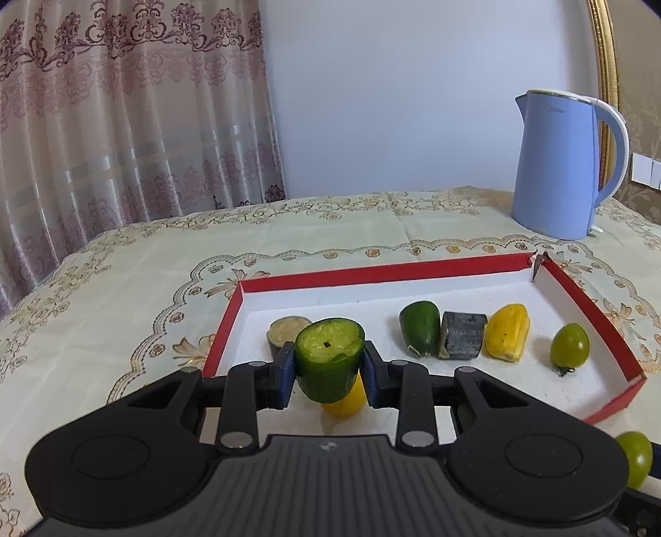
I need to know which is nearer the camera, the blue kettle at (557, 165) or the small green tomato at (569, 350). the small green tomato
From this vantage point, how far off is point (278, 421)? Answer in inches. 7.5 inches
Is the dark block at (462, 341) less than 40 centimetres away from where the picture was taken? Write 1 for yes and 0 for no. 1
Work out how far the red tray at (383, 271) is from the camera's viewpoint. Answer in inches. 11.4 inches
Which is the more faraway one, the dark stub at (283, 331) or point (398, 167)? point (398, 167)
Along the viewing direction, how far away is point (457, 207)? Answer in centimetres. 51.8 centimetres
